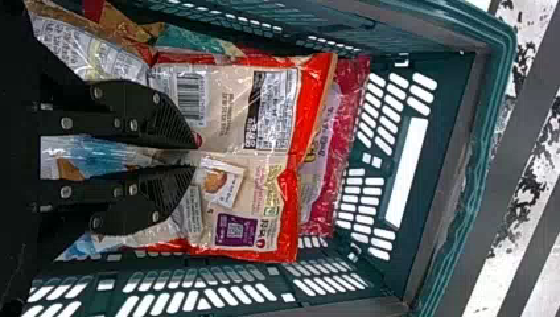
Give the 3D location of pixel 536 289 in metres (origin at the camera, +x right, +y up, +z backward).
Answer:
(1.995, -1.034, -2.213)

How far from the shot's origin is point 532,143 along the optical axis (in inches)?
67.47

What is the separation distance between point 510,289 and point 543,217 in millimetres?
582

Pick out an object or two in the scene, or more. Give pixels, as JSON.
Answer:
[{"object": "snack bags", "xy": [227, 105]}]

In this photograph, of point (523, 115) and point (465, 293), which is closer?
point (523, 115)

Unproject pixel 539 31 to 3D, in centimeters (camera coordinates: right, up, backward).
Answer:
(134.9, 65.7, -148.0)

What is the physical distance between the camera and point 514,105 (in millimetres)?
1565

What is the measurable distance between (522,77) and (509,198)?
0.744 meters

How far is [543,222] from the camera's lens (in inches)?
78.49

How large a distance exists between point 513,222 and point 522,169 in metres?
0.370

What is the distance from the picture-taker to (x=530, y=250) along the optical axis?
2.025 m

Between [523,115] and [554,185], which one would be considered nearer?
[523,115]

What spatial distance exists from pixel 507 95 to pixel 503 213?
76.2 cm

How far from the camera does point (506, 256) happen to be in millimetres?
1940

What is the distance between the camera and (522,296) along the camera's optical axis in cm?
215.8

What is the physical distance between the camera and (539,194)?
188.5 centimetres

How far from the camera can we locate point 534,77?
61.44 inches
